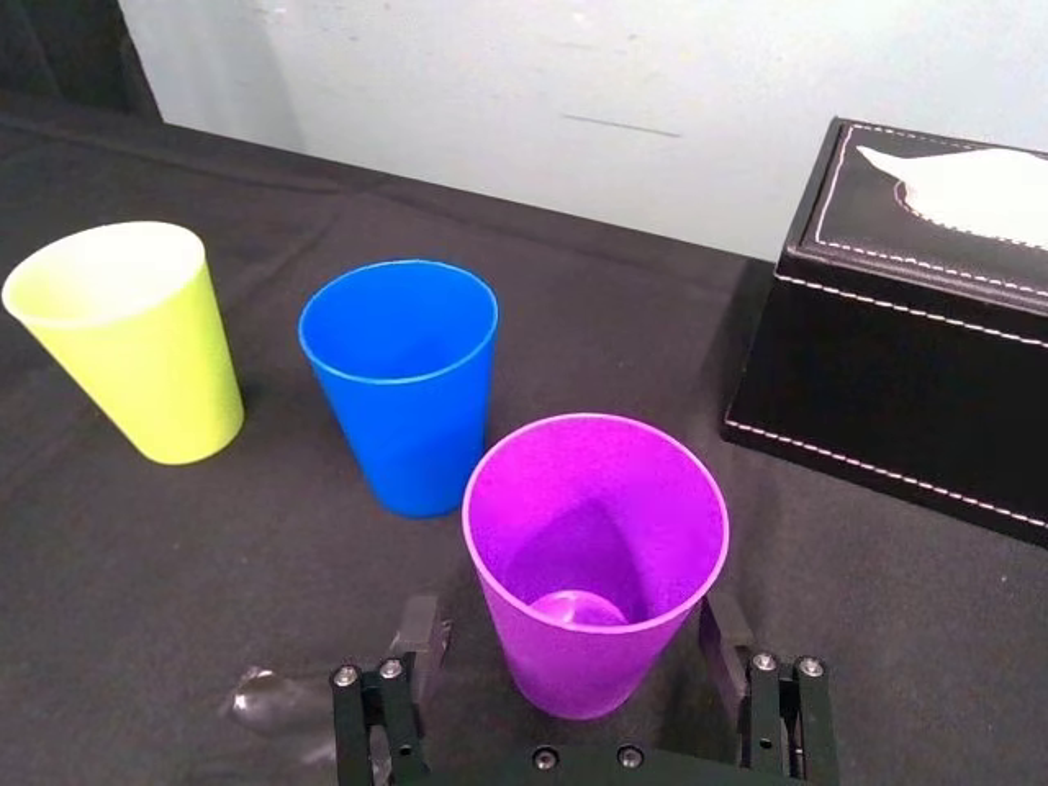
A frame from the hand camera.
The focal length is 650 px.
Can you estimate how wide the blue cup seen at 398,334 actually is? [m] Leave out the unit.
Answer:
0.053
What's the biggest dimension of the blue cup seen at 398,334? [m] Leave out the unit.
Answer:
0.089
Distance of the purple cup seen at 595,519 relative to the yellow-green cup seen at 67,290? [m] Leave out the unit.
Answer:
0.210
So how far is the tissue box seen at 896,369 from the blue cup seen at 398,334? [m] Leave out the unit.
Answer:
0.179
In terms of depth, which comes first from the camera: the blue cup seen at 398,334 or the purple cup seen at 595,519?
Answer:
purple cup
